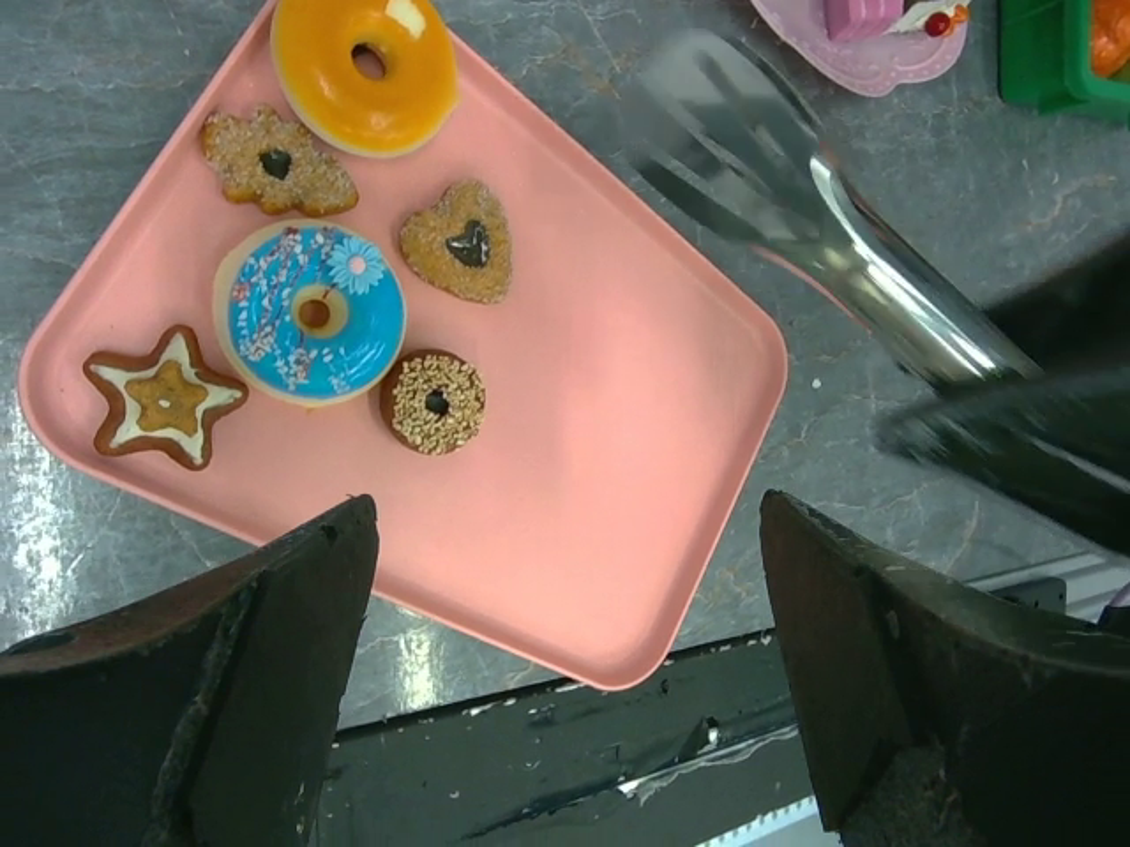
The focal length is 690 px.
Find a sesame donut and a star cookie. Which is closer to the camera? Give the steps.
Sesame donut: pixel (433, 396), depth ≈ 29.1 cm
Star cookie: pixel (166, 397), depth ≈ 24.1 cm
Depths: 24.1 < 29.1
Answer: star cookie
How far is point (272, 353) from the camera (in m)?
0.24
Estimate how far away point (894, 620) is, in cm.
8.6
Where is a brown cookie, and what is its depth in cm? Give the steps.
Position in the image: (452, 242)
Edge pixels: (430, 208), (507, 285)
Size in pixels = √((507 - 430)² + (285 - 208)²) = 109 px
True size ≈ 4.6 cm
Depth = focal length × true size / size in pixels = 690 × 4.6 / 109 = 29.1 cm
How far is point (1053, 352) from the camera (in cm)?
24.1
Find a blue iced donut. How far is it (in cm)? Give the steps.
Position in the image: (311, 318)
Edge pixels: (214, 313), (405, 313)
Size in pixels = 405 - 214 = 191 px
True size ≈ 6.6 cm
Depth = focal length × true size / size in pixels = 690 × 6.6 / 191 = 23.8 cm
